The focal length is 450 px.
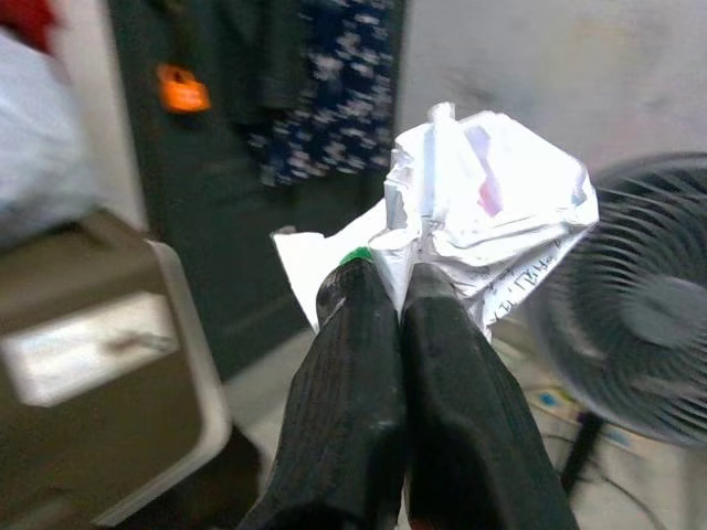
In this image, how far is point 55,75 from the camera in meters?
0.437

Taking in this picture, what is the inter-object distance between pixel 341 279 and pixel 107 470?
34.9 centimetres

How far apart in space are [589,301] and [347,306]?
0.431 meters

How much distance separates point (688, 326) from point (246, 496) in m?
0.465

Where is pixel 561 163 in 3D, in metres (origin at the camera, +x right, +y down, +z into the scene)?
(0.054, -0.026, 0.116)

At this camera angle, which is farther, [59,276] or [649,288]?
[649,288]

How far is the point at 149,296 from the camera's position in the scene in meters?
0.352

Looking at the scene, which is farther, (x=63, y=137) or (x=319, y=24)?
(x=319, y=24)

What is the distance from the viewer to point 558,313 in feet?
1.491

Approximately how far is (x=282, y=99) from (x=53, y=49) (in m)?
0.432

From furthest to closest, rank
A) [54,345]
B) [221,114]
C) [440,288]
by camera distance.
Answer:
[221,114], [54,345], [440,288]

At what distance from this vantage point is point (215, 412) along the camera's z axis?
1.332 feet

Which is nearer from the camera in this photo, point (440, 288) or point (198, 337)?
point (440, 288)

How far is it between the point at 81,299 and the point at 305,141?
76.9 centimetres

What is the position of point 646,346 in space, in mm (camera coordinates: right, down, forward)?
(270, 77, 411)

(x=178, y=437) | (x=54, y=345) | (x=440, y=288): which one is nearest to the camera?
(x=440, y=288)

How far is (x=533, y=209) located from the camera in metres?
0.109

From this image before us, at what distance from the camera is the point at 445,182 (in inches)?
4.27

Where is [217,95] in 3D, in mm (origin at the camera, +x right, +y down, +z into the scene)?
(-267, -328, 879)

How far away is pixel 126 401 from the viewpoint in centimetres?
34.2

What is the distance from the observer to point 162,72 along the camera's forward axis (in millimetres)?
786

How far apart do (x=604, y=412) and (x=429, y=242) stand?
439 mm

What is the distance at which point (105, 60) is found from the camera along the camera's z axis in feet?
2.332
